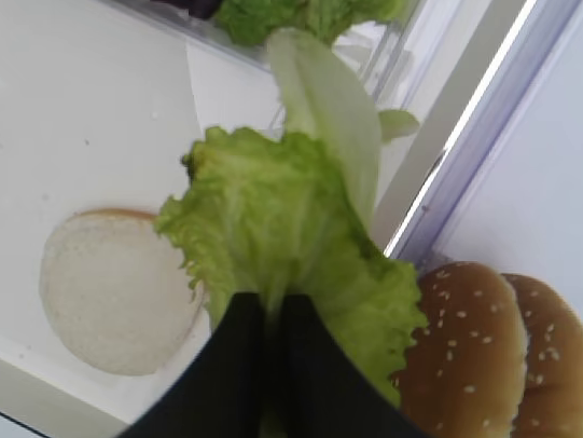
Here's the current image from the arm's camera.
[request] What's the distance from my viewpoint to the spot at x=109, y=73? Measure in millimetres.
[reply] around 250 millimetres
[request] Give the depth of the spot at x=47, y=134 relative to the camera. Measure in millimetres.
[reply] around 263 millimetres
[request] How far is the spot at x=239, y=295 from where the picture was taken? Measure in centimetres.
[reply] around 11.8 centimetres
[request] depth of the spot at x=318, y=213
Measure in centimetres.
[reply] around 13.0 centimetres
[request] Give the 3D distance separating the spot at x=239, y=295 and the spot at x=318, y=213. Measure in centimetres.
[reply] around 2.8 centimetres
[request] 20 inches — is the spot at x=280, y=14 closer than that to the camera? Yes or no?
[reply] yes
